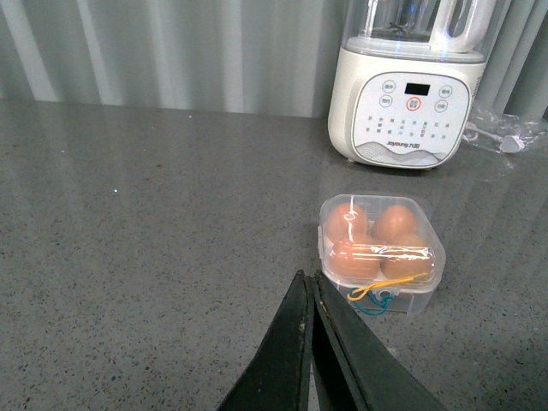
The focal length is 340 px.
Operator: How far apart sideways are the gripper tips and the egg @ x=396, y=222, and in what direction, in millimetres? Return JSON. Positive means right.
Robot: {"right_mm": 105}
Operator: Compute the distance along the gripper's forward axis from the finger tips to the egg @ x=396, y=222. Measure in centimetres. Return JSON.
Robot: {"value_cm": 19.1}
